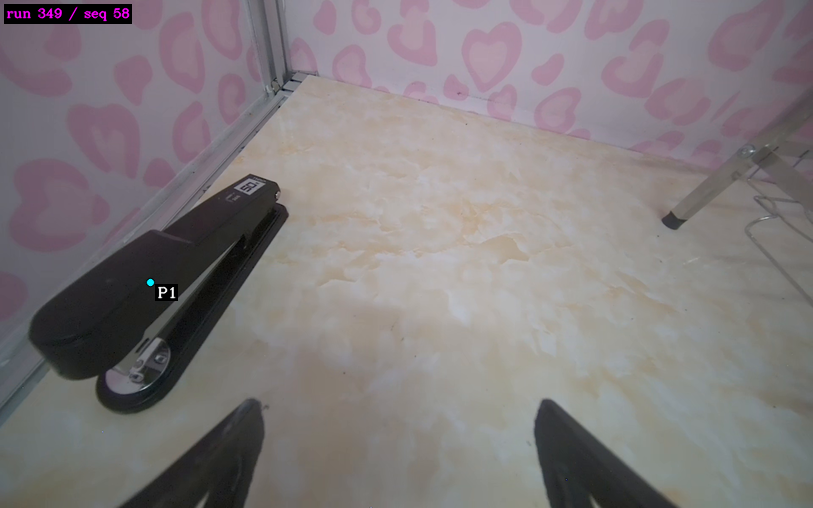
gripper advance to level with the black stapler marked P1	5.3 centimeters
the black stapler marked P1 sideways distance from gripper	Left by 11.3 centimeters
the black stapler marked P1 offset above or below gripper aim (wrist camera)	Up by 1.7 centimeters
